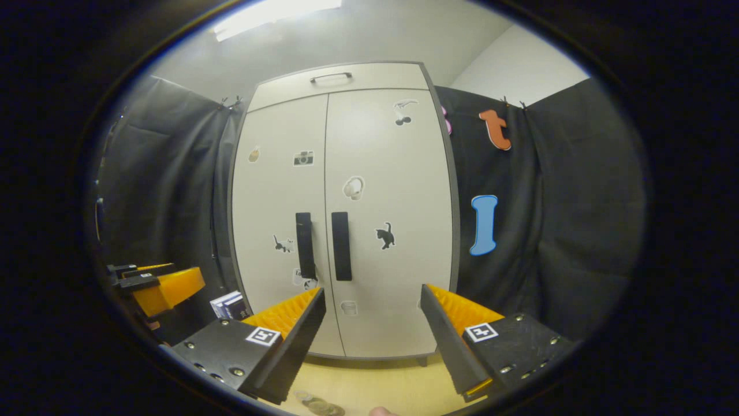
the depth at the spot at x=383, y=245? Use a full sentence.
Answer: In this image, the depth of the spot at x=383, y=245 is roughly 0.353 m.
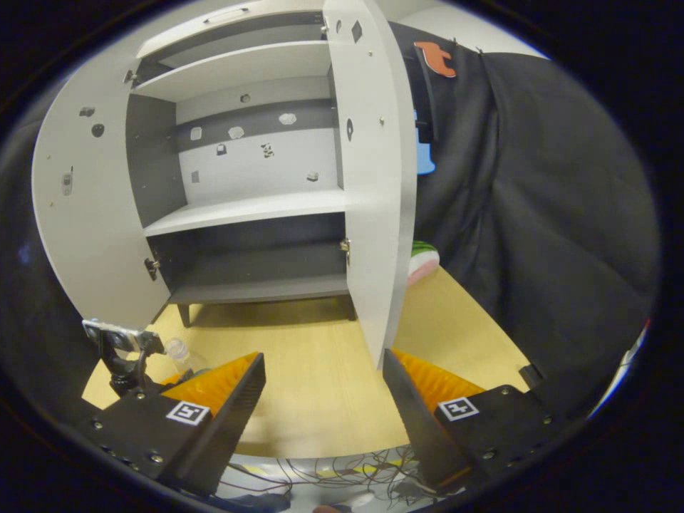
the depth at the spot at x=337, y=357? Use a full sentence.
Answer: In this image, the depth of the spot at x=337, y=357 is roughly 0.442 m.
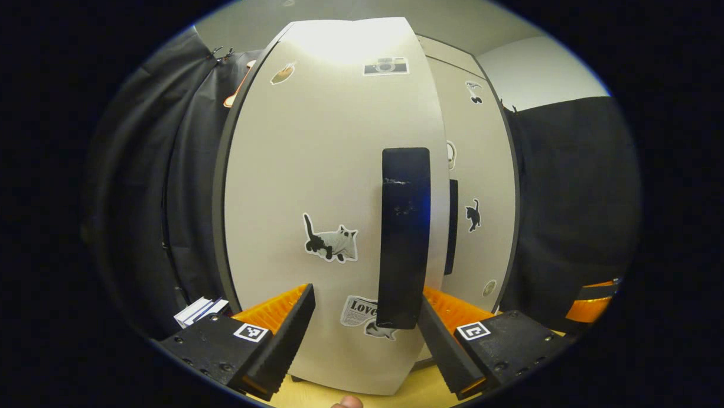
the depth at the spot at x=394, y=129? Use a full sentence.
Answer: In this image, the depth of the spot at x=394, y=129 is roughly 0.140 m.
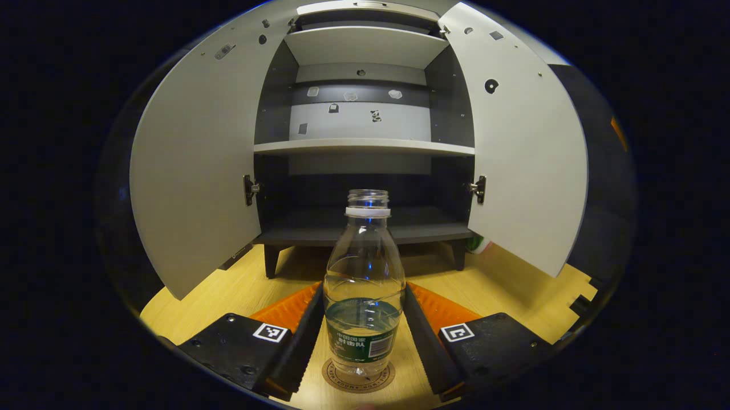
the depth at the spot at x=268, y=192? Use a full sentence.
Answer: In this image, the depth of the spot at x=268, y=192 is roughly 0.367 m.
